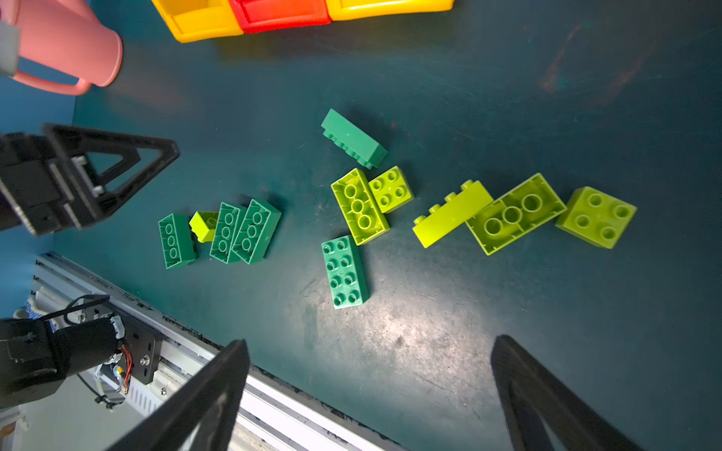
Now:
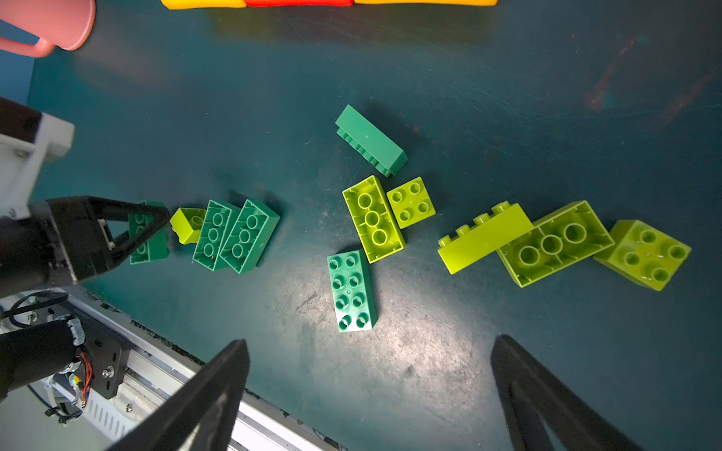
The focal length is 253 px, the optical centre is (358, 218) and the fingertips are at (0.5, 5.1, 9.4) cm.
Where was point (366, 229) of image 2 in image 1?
[353, 216]
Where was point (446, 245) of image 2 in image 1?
[419, 223]
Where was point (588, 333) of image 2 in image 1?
[555, 295]
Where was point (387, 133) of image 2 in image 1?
[366, 130]
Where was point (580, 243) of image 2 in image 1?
[537, 211]
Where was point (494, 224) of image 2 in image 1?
[459, 200]
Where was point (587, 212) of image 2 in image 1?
[541, 183]
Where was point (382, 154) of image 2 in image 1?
[362, 149]
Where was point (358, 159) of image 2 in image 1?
[344, 156]
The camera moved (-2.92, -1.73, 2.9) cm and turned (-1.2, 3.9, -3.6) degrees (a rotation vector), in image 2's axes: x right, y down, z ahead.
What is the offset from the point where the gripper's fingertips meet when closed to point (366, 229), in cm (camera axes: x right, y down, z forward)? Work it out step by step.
Match in image 1: (353, 216)
Lens distortion: small
Corrected for the turn = (353, 216) rotated by (1.2, -3.9, 3.6) degrees = (336, 210)
Parallax in x = 336 − 366 = -30 px
Pixels from centre = 336 − 358 = -22 px
Depth = (focal length × move right − pixels from centre × move ahead) / parallax = (253 × (-2.92) − (-22) × 2.9) / (-30) = (-738.76 − (-63.8)) / (-30) = -674.96 / (-30) = 22.5 cm
Right of the camera = (x − centre x) × depth / focal length = (366 − 358) × 22.5 / 253 = 0.7 cm
Down from the camera = (y − centre y) × depth / focal length = (229 − 218) × 22.5 / 253 = 1.0 cm
Offset = (right, down, depth) − fingertips = (0.7, 1.0, 22.5) − (0.5, 5.1, 9.4) = (0.2, -4.1, 13.1) cm
Would the fingertips close on that exact spot? no
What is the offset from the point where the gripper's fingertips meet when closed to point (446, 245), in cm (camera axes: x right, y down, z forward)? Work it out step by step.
Match in image 1: (419, 223)
Lens distortion: small
Corrected for the turn = (419, 223) rotated by (1.2, -3.9, 3.6) degrees = (401, 221)
Parallax in x = 401 − 446 = -45 px
Pixels from centre = 401 − 358 = 43 px
Depth = (focal length × move right − pixels from centre × move ahead) / parallax = (253 × (-2.92) − 43 × 2.9) / (-45) = (-738.76 − 124.7) / (-45) = -863.46 / (-45) = 19.2 cm
Right of the camera ≈ 6.6 cm
Down from the camera ≈ 1.9 cm
Offset = (right, down, depth) − fingertips = (6.6, 1.9, 19.2) − (0.5, 5.1, 9.4) = (6.1, -3.2, 9.8) cm
Would the fingertips close on that exact spot? no
